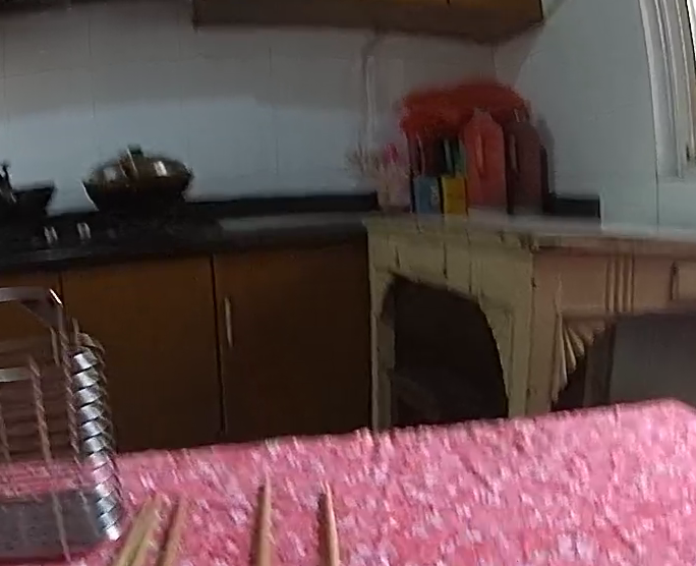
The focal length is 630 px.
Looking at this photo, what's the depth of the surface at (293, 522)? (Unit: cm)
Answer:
About 40.4 cm.
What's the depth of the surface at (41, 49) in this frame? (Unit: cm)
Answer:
About 179.3 cm.
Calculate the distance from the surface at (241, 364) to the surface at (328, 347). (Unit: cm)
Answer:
About 22.8 cm.
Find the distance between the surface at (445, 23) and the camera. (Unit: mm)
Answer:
About 2035 mm.
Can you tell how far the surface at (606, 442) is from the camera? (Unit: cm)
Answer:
About 56.4 cm.
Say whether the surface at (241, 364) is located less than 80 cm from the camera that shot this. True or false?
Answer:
False.
